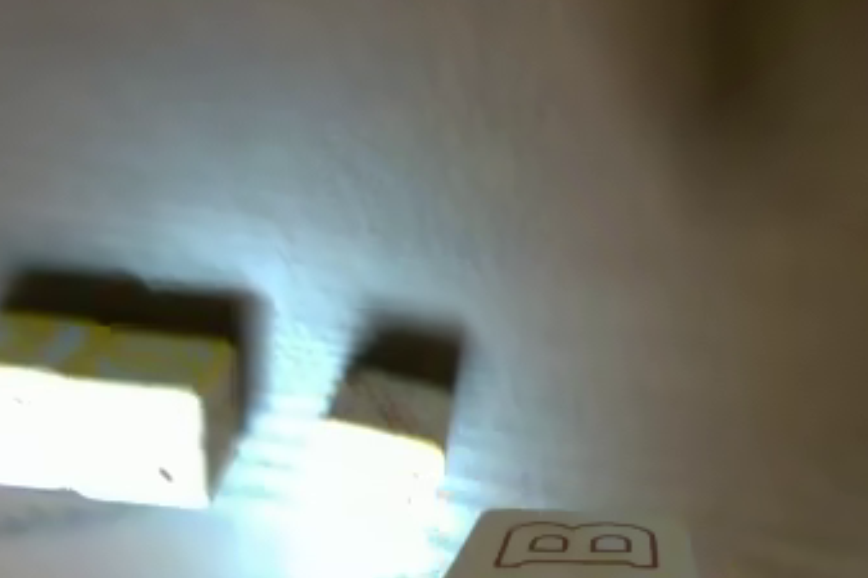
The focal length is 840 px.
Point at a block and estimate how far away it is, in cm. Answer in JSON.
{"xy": [68, 404], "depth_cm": 18.4}
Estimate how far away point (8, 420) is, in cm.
18.5
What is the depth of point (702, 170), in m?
0.198
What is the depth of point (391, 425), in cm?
19.6
